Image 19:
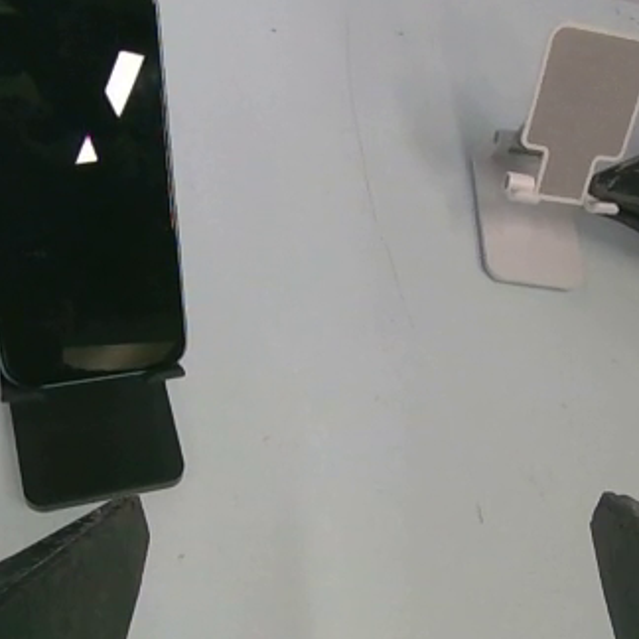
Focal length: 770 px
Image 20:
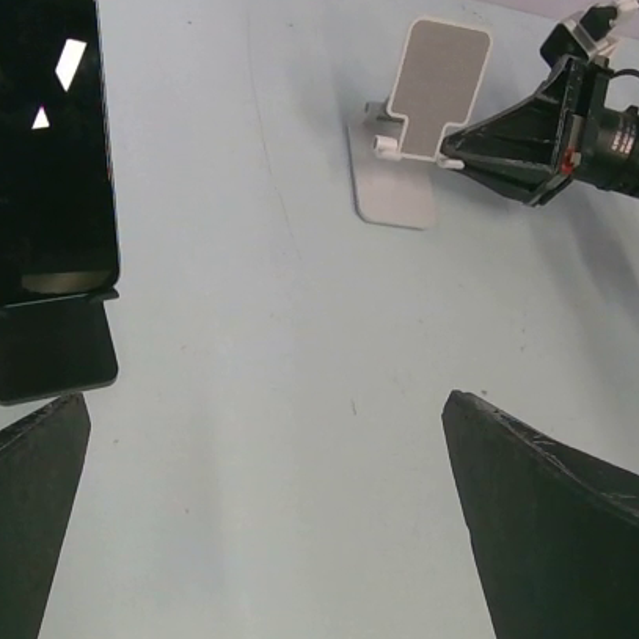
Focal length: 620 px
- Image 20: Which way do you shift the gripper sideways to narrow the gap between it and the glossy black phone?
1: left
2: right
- 1
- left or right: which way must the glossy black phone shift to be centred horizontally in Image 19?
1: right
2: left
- 1
